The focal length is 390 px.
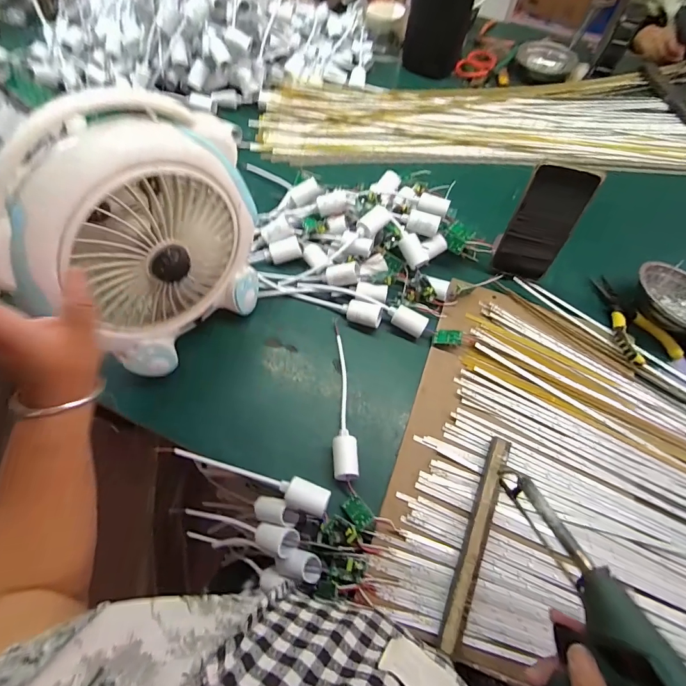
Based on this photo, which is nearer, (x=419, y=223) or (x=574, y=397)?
(x=574, y=397)

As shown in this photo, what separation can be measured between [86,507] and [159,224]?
257 mm

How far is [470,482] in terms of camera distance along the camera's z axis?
1.427ft

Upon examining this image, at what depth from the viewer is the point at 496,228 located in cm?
64.0

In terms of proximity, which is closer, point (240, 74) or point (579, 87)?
point (240, 74)

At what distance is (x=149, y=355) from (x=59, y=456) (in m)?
0.157

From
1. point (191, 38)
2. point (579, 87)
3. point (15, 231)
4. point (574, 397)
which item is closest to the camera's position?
point (15, 231)

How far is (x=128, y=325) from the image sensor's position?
0.421m

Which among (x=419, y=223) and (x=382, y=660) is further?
(x=419, y=223)

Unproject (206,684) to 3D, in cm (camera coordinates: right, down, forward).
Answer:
(-7.3, 18.3, 21.0)

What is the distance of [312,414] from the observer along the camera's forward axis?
47.4 cm

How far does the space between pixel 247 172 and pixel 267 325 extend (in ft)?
0.970

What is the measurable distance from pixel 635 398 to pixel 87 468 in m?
0.593

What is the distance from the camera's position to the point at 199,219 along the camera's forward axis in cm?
40.6

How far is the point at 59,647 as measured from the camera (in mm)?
199

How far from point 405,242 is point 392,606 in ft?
1.409

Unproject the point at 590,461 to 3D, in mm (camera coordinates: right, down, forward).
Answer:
(281, 135, 445)

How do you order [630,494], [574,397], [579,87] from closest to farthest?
[630,494]
[574,397]
[579,87]

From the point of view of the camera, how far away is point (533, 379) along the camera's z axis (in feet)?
1.624

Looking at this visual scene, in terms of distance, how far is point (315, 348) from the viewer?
517mm

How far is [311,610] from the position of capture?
0.967 feet

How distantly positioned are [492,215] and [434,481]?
0.458 m

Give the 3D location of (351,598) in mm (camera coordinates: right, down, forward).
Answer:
(8, 250, 384)
